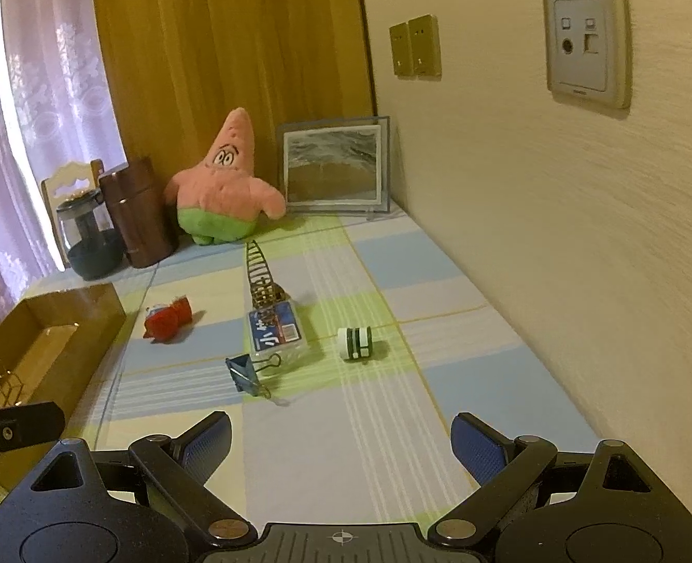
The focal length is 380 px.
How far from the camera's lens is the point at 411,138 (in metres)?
0.590

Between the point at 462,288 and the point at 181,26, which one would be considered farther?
the point at 181,26

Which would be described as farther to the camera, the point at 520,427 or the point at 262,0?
the point at 262,0

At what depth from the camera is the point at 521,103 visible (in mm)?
297

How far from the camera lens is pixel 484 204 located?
0.413m

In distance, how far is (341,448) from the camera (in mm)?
296

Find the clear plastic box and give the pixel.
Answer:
(278, 335)

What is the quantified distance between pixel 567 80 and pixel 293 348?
34.1cm

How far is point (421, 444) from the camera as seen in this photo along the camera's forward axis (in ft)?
0.945

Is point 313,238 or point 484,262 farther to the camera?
point 313,238

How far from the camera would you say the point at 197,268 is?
2.022 ft

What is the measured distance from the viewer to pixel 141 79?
59.1 centimetres

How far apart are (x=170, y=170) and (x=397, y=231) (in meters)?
0.455

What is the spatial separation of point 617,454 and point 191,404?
374 millimetres

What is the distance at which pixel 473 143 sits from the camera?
0.404m

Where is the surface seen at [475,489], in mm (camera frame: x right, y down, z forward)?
(97, 150, 245)

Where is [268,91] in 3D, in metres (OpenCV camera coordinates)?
(-0.143, -0.365, 0.667)

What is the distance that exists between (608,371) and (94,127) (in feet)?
5.783
